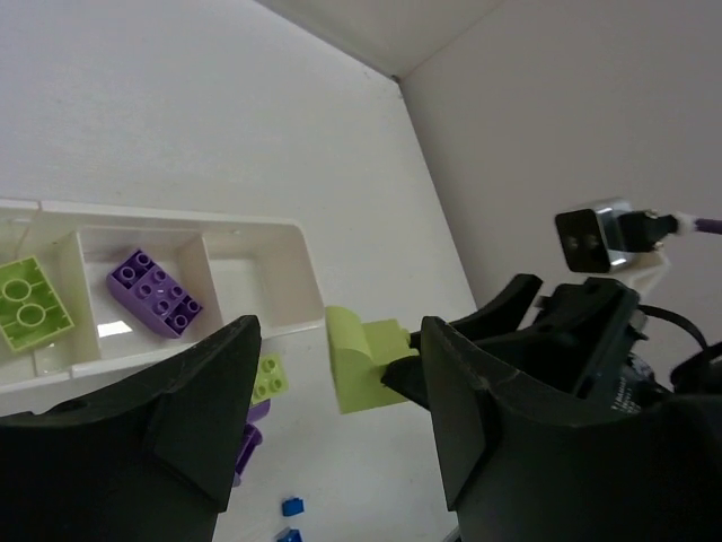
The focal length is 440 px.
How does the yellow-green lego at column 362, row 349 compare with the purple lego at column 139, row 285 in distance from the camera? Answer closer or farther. Closer.
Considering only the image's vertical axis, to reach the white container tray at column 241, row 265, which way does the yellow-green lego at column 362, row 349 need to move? Up.
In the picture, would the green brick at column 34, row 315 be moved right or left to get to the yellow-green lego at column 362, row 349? Right.
